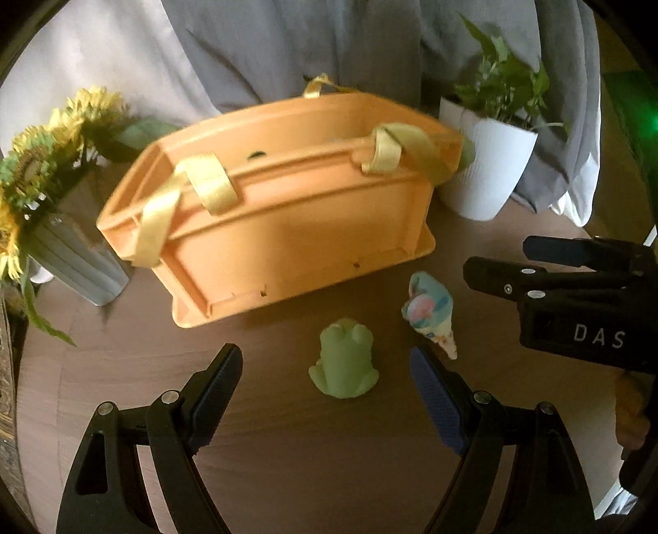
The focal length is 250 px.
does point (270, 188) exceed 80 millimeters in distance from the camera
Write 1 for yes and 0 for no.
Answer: 1
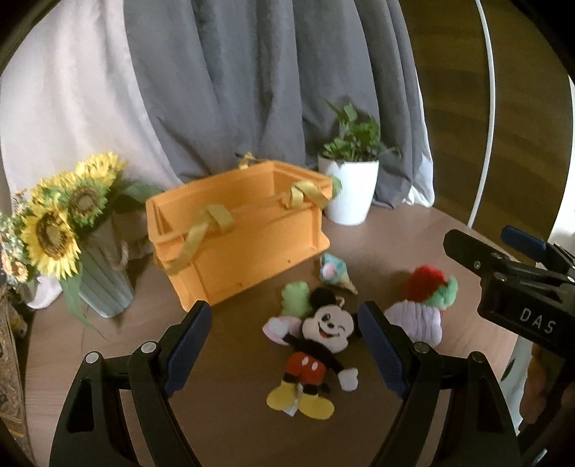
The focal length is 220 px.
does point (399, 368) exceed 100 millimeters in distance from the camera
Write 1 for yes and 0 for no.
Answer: 0
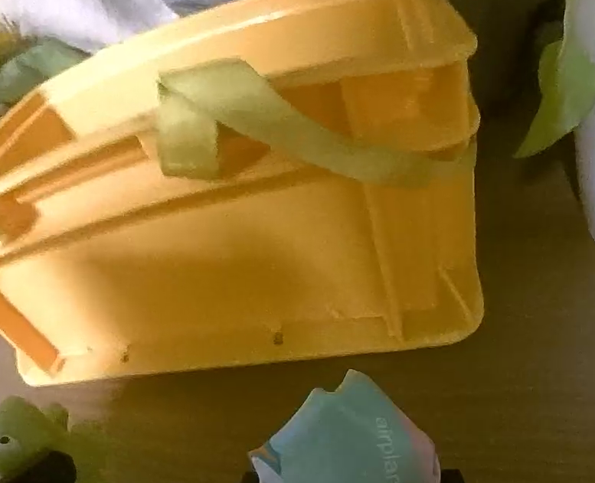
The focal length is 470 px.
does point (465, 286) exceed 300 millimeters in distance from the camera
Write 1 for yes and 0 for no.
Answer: 0
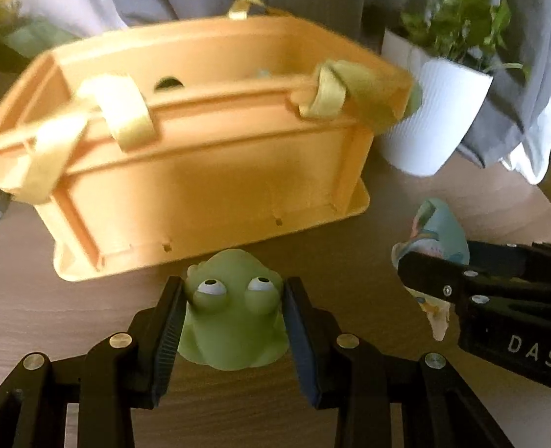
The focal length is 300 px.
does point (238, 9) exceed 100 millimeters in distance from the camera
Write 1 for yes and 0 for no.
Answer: 1
